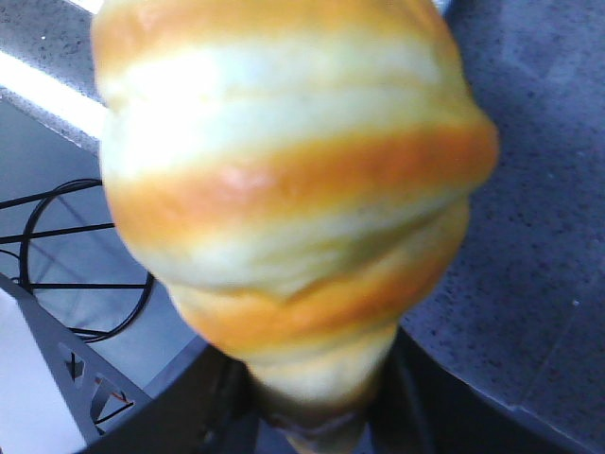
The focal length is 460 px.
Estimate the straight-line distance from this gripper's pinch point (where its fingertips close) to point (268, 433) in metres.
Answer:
0.03

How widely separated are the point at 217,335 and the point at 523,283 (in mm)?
196

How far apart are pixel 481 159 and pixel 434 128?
1.3 centimetres

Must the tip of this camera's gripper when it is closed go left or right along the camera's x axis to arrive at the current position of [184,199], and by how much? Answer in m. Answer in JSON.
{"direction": "left", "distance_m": 0.020}

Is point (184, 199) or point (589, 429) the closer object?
point (184, 199)

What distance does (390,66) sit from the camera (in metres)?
0.07

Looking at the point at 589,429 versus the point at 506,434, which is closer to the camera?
the point at 506,434

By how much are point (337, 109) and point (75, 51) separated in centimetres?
32.0

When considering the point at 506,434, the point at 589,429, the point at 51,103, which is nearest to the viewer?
the point at 506,434

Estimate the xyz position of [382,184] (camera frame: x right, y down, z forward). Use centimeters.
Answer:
(1.2, -0.5, 6.8)

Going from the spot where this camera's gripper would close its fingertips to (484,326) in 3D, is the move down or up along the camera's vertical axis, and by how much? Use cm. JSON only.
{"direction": "down", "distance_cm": 2.3}

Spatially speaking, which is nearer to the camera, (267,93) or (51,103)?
(267,93)

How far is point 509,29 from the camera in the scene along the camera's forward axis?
239mm

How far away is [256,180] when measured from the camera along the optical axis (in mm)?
65

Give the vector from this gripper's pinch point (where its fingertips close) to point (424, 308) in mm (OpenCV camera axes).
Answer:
(62, 16, 127)

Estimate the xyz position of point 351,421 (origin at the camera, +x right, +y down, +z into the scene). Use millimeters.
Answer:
(10, 38, 87)

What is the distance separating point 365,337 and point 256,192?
3.1 cm

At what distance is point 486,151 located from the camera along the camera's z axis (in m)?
0.08

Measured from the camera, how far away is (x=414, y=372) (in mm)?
79

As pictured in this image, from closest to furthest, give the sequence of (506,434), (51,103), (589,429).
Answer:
(506,434) < (589,429) < (51,103)

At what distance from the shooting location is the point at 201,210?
0.07 m

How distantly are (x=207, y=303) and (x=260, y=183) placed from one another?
0.079 feet

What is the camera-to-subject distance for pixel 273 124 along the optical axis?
0.214 ft

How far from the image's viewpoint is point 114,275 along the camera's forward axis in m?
1.25

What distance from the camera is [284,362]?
0.08 m

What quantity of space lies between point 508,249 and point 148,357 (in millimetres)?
1164

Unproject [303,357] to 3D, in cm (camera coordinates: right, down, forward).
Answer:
(0.1, 2.3, 7.6)
